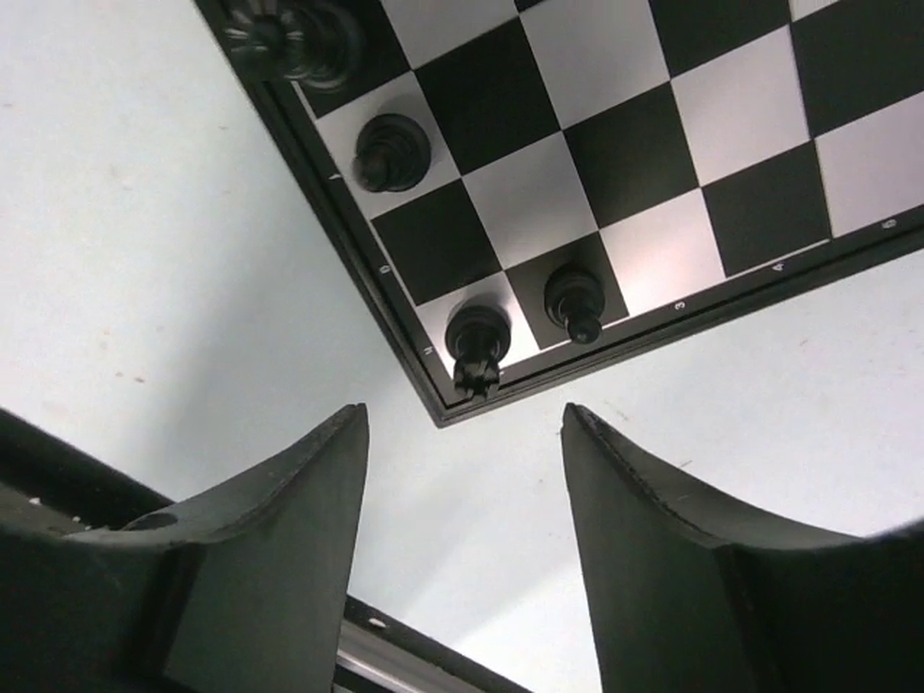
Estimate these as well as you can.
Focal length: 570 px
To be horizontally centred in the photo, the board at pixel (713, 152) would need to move left.
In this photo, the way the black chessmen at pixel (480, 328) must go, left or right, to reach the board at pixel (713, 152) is right.
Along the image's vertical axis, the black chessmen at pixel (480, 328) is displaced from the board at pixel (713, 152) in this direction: down.
